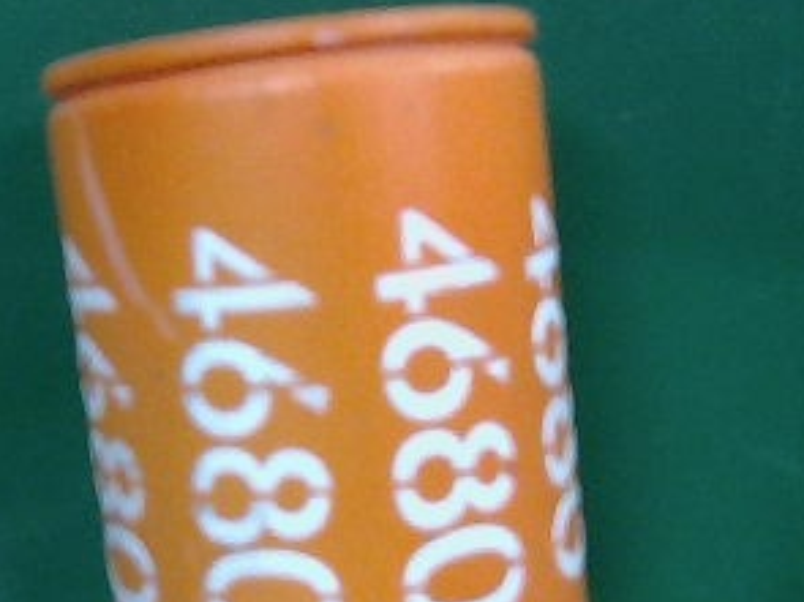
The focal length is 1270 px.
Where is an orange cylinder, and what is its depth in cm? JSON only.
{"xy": [306, 202], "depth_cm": 10.3}
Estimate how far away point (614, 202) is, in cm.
13.7
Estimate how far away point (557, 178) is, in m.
0.14
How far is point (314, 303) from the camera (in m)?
0.10
